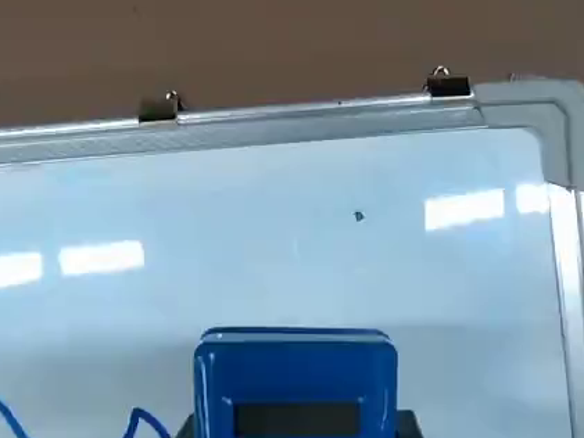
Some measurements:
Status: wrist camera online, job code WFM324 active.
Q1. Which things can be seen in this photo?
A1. Whiteboard, two clips, blue object, blue marks, brown surface

Q2. Guess how far the spot at [36, 255] is from the lens.
A2. 23.2 cm.

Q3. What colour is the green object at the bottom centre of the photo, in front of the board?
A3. Blue

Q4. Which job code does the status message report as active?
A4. The active job code is WFM324.

Q5. So which is further, the spot at [275, 365] or the small clips located at [444, 82]?
A5. The small clips located at [444, 82].

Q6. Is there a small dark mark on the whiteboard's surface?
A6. Yes, there is a small dark mark on it.

Q7. How much distance separates the camera from the spot at [422, 153]?
A7. 21.6 cm.

Q8. Find out if the spot at [400, 337] is farther than 9.3 cm from the camera
Yes or no?
A8. Yes.

